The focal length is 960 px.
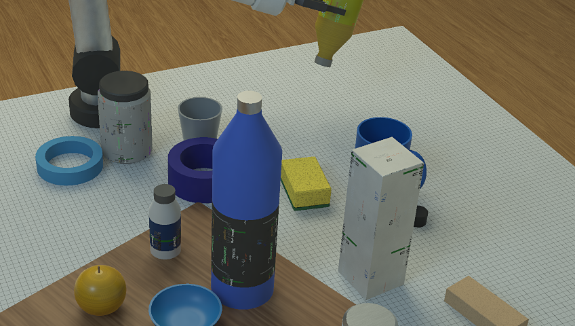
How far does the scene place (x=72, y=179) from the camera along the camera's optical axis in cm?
151.9

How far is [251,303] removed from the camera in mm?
1312

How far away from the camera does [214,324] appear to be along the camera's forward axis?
4.117ft

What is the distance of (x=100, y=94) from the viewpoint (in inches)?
60.18

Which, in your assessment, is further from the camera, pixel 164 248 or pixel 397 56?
pixel 397 56

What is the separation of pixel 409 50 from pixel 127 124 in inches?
26.72

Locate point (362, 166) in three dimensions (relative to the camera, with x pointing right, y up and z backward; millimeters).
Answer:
(98, -4, -1258)

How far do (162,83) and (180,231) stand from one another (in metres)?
0.490

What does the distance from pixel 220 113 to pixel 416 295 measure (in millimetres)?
454

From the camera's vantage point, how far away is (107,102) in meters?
1.515

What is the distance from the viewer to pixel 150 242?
4.564 ft

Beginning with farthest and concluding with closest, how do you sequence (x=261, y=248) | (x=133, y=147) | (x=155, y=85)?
(x=155, y=85) > (x=133, y=147) > (x=261, y=248)

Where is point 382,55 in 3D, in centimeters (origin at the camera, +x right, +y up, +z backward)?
(19.1, 21.6, -193.5)

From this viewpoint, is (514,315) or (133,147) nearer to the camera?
(514,315)

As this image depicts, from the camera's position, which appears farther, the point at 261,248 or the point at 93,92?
the point at 93,92

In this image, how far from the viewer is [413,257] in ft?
4.685

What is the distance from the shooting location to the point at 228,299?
4.298 ft

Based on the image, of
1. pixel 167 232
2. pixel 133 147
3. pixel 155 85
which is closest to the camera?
pixel 167 232

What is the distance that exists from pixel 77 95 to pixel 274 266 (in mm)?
567

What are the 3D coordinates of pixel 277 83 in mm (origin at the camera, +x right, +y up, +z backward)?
(-19, 149, -1819)

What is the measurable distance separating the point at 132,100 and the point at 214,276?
0.354 meters

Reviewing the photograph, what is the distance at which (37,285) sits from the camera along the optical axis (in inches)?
52.49

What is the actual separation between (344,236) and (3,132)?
0.649m
